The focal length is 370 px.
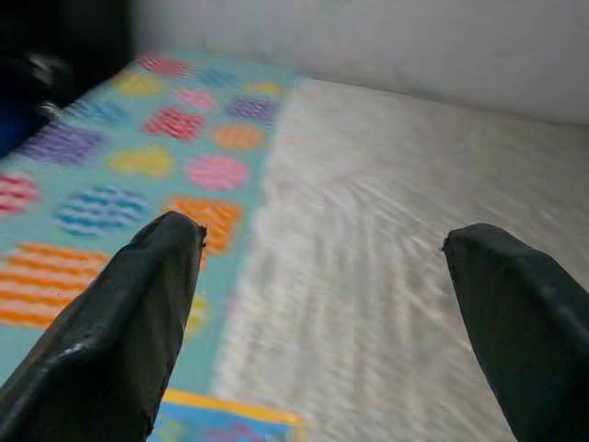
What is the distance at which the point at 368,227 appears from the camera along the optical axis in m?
0.685

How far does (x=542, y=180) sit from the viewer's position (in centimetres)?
92.9

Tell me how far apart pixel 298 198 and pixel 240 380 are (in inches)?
14.83

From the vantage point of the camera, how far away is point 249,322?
49.1cm

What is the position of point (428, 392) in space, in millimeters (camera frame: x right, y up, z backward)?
(160, -213, -453)

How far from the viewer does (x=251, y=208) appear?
68.0 centimetres

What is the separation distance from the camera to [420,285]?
590 millimetres

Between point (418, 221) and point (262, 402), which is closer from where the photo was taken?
point (262, 402)

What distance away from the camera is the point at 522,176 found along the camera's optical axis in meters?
0.934

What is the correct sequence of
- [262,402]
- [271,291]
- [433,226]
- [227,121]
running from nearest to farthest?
1. [262,402]
2. [271,291]
3. [433,226]
4. [227,121]

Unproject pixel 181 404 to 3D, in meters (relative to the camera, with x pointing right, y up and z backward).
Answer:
(-0.122, -0.199, -0.396)

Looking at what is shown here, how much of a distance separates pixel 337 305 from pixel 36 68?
1045mm

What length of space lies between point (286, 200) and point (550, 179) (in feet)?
2.305

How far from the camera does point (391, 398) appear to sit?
1.443ft

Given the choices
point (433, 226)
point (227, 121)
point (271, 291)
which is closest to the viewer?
point (271, 291)

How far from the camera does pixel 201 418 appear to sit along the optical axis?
1.270ft

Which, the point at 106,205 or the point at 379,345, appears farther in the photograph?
the point at 106,205

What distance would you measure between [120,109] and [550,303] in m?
0.977

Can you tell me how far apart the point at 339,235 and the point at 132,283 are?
23.69 inches

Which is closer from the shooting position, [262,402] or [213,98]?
[262,402]

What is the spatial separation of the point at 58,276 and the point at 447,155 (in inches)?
34.70

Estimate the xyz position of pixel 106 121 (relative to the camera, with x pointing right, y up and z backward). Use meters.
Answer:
(-0.425, 0.216, -0.834)

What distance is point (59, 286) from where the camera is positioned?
49.1 cm
